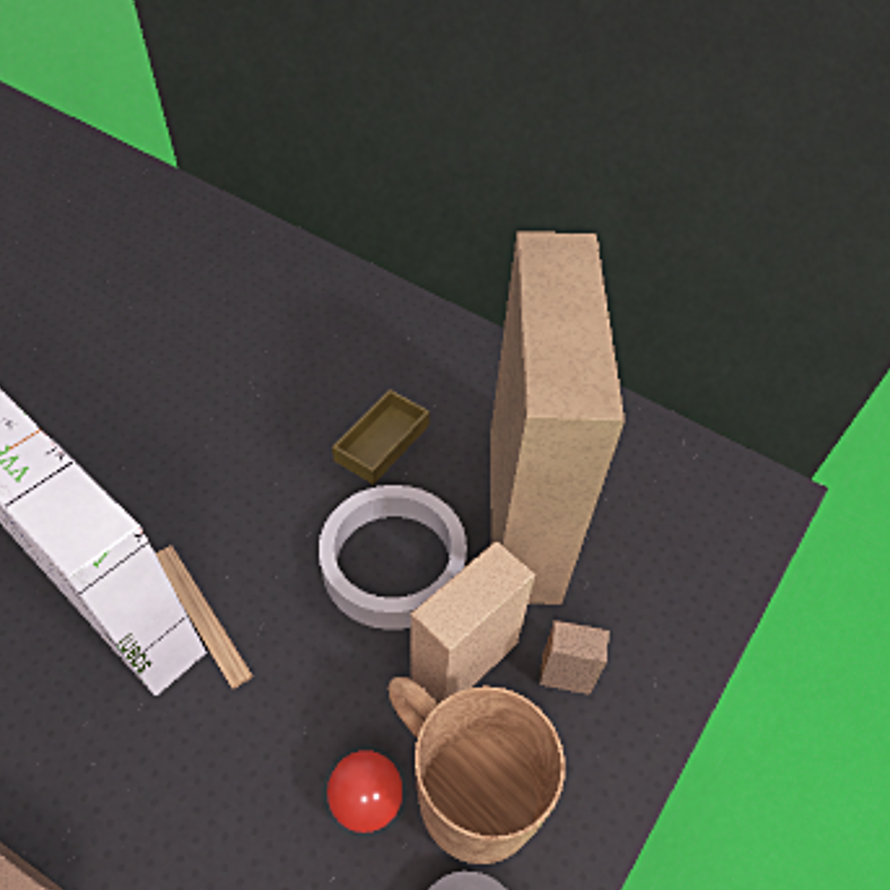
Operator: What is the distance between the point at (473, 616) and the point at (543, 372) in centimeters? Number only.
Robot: 12.7
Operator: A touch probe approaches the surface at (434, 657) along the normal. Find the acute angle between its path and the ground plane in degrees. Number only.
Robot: 0
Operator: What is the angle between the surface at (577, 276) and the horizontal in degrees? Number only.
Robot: 0
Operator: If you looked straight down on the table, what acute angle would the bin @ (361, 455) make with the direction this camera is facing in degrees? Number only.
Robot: 32
